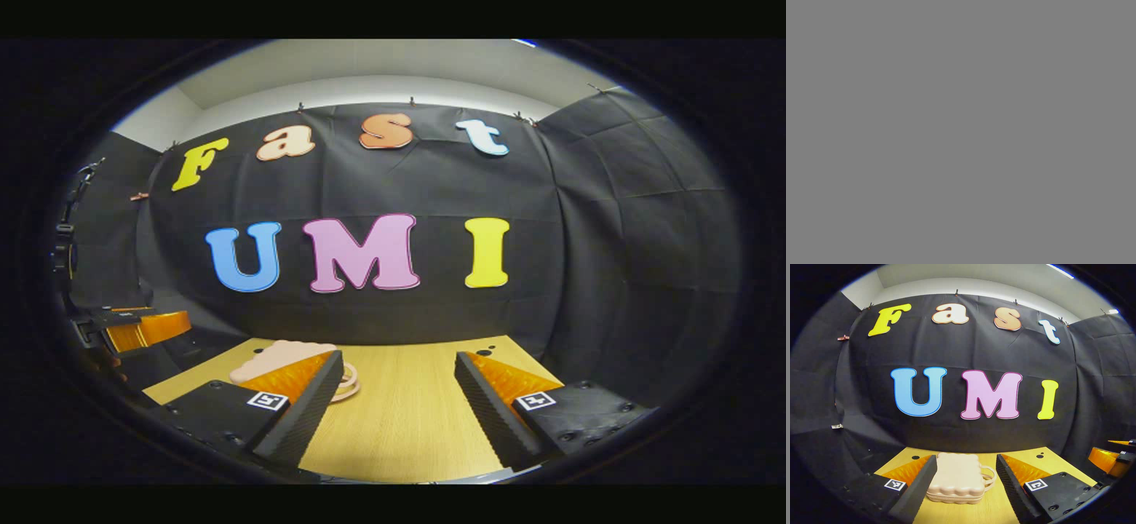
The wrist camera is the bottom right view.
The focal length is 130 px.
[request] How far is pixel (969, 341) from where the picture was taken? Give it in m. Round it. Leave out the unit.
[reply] 0.71
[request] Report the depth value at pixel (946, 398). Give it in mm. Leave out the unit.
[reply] 730
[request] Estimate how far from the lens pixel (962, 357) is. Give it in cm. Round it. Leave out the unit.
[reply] 71
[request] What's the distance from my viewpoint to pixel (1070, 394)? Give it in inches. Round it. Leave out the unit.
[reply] 29
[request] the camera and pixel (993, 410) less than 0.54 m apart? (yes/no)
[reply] no
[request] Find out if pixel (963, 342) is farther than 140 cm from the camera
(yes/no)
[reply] no
